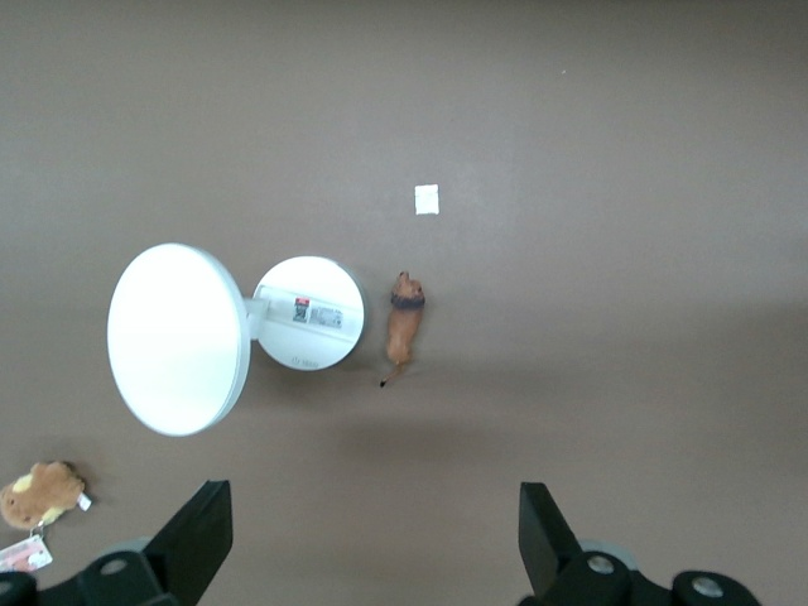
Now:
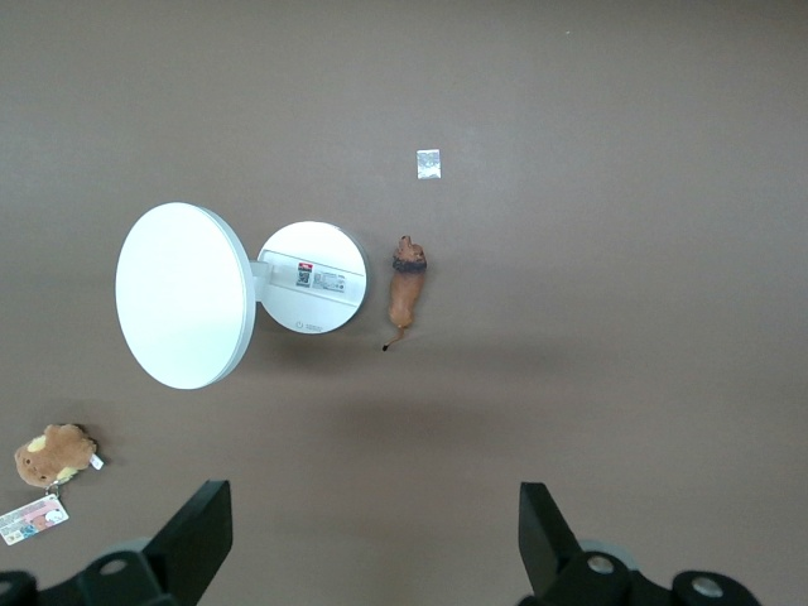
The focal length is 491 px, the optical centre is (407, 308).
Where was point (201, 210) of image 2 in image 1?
[196, 250]
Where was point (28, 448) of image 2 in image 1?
[13, 488]
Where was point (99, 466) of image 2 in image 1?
[86, 506]
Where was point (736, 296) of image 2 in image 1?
[737, 331]
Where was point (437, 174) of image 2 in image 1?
[435, 210]
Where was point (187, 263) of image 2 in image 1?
[181, 304]
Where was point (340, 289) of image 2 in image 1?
[337, 325]
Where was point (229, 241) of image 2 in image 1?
[224, 283]
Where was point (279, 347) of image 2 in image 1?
[275, 385]
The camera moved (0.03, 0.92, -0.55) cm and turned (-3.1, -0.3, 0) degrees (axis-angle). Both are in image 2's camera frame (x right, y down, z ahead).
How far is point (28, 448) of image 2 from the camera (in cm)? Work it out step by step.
In image 1: (13, 488)
Lens distortion: small
Corrected for the turn = (13, 488) rotated by (3.1, 0.3, 0) degrees = (24, 458)
Parallax in y = 458 − 448 = 10 px
Pixels from centre = 458 − 308 = 150 px
Depth = (focal length × move down − pixels from centre × move ahead) ÷ parallax = (491 × 0.92 − 150 × (-0.55)) ÷ 10 = (451.72 − (-82.5)) ÷ 10 = 534.22 ÷ 10 = 53.4 cm
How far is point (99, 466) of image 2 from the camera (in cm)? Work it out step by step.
In image 1: (86, 506)
Lens distortion: small
Corrected for the turn = (86, 506) rotated by (3.1, 0.3, 0) degrees = (96, 475)
Parallax in y = 475 − 466 = 9 px, too small to triangulate
Depth by eye ≈ 56.8 cm
